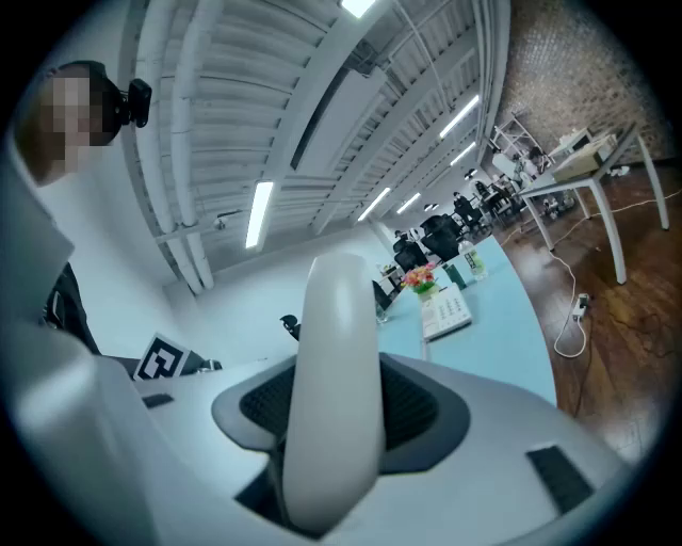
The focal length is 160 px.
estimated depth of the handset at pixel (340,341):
8 cm
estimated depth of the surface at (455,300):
47 cm
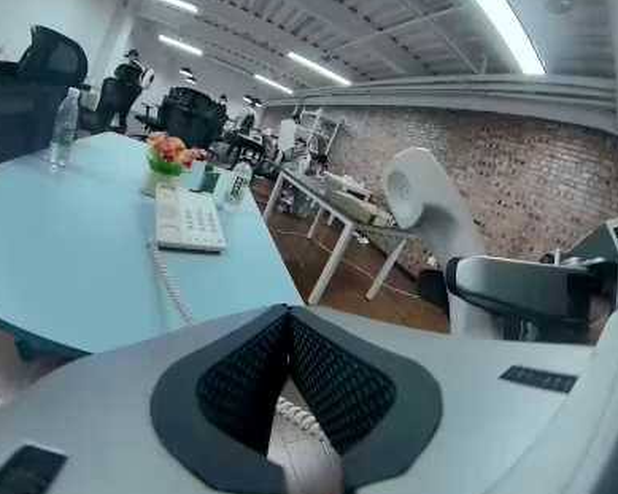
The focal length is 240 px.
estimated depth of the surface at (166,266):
43 cm
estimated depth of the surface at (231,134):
462 cm
